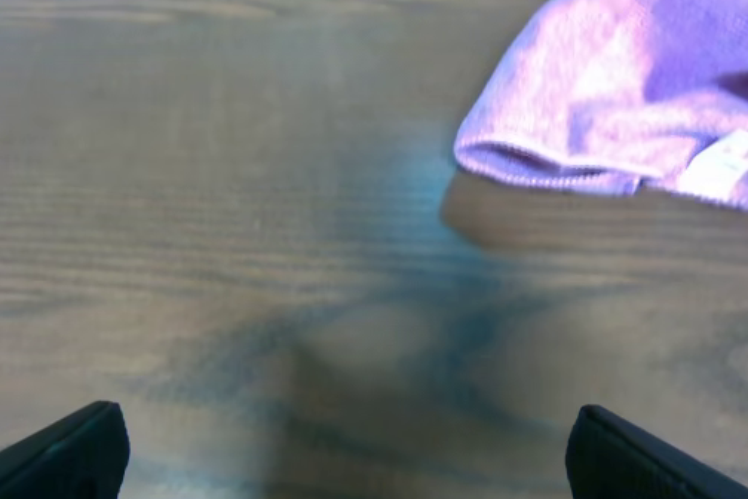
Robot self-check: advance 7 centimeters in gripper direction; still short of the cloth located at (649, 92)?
yes
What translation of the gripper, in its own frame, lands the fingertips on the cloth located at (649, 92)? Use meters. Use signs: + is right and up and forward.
[+0.150, +0.042, +0.174]
